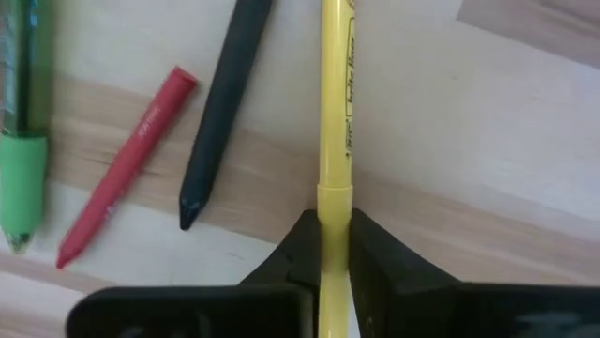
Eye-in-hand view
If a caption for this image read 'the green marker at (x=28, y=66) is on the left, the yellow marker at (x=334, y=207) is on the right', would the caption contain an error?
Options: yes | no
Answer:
no
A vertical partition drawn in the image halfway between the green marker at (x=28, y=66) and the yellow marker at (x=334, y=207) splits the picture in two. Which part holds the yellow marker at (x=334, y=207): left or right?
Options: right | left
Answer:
right
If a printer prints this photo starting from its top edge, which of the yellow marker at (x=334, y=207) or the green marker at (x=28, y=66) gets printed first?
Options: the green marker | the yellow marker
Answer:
the green marker
